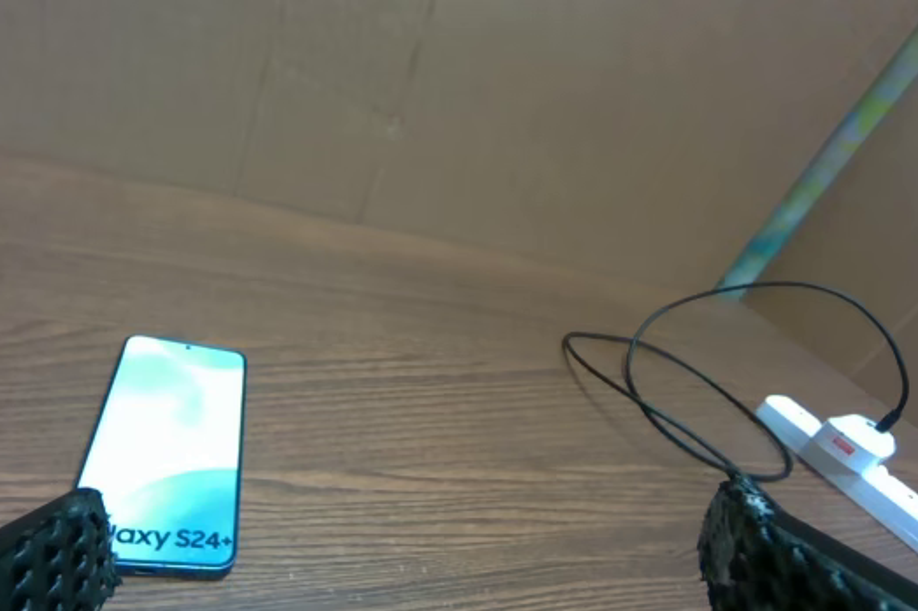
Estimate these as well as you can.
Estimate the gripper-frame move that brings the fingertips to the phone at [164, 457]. 11.2 cm left, 11.6 cm down and 15.4 cm forward
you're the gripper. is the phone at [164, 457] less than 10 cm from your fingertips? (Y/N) N
